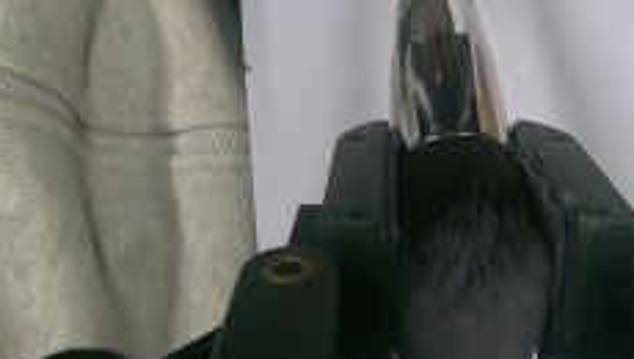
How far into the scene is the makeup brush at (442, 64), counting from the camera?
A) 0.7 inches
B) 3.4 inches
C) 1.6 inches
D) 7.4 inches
B) 3.4 inches
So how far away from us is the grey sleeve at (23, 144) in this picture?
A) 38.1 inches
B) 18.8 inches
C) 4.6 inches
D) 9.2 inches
D) 9.2 inches
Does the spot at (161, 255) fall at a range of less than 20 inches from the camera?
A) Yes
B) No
A) Yes
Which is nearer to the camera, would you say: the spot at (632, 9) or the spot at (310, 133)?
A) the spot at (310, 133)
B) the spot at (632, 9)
B) the spot at (632, 9)
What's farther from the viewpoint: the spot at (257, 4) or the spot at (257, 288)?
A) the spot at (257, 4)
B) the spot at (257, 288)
A) the spot at (257, 4)
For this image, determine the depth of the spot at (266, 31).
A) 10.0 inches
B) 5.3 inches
A) 10.0 inches
